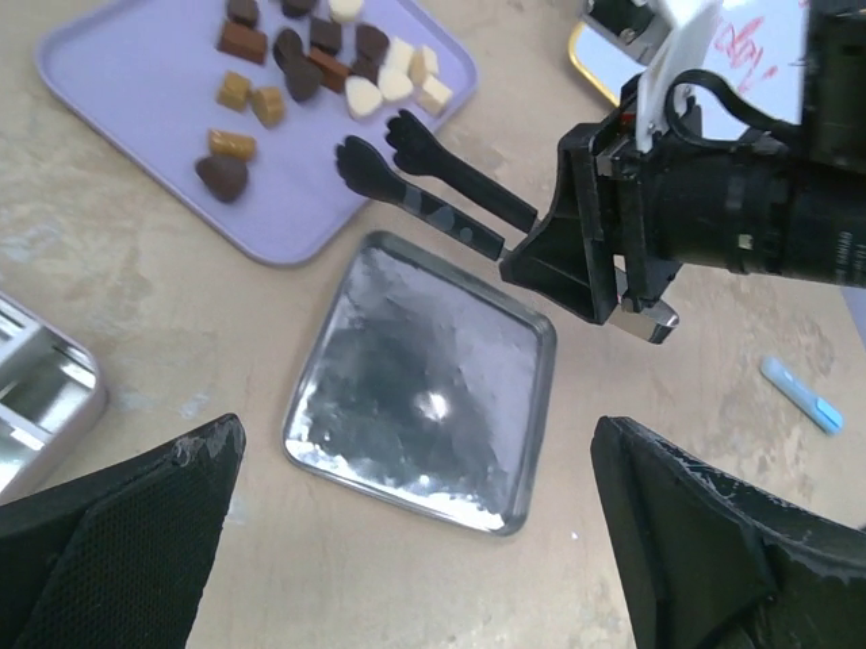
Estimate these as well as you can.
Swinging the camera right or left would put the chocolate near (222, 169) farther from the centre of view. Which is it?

Right.

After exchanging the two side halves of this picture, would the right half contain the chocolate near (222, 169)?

Yes.

